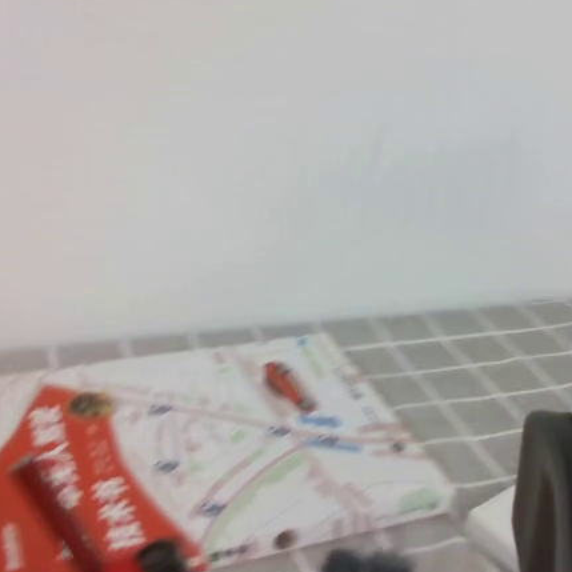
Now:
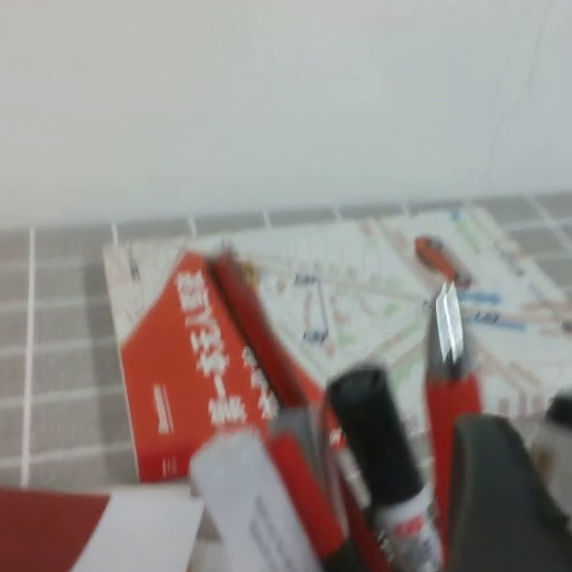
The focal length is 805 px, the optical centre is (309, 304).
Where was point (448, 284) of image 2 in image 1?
[293, 409]
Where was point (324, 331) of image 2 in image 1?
[175, 460]
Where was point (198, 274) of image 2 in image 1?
[54, 407]
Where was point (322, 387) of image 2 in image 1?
[170, 518]
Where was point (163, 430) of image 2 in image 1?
[12, 568]
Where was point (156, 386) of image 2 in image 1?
[7, 523]
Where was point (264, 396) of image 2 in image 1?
[112, 530]
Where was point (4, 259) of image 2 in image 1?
out of view
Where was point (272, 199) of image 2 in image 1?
[134, 325]
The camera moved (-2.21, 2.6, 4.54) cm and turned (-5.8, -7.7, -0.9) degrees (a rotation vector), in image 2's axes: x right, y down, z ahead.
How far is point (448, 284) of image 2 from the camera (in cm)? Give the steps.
Same point in image 1: (293, 409)
Lens distortion: small
With the camera's turn undone = (293, 409) rotated by (5.8, 7.7, 0.9) degrees = (400, 328)
Shift in x = 400 − 448 = -48 px
Pixels from centre = 400 − 309 = 91 px
Depth = (focal length × move right − pixels from centre × move ahead) / shift = (805 × (-2.21) − 91 × 4.54) / (-48) = (-1779.05 − 413.14) / (-48) = -2192.19 / (-48) = 45.7 cm
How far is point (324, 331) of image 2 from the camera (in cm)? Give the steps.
Same point in image 1: (175, 460)
Lens distortion: small
With the camera's turn undone = (175, 460) rotated by (5.8, 7.7, 0.9) degrees = (284, 374)
Shift in y = 374 − 331 = 43 px
Pixels from centre = 374 − 304 = 70 px
Depth = (focal length × move down − pixels from centre × move ahead) / shift = (805 × 2.6 − 70 × 4.54) / 43 = (2093 − 317.8) / 43 = 1775.2 / 43 = 41.3 cm
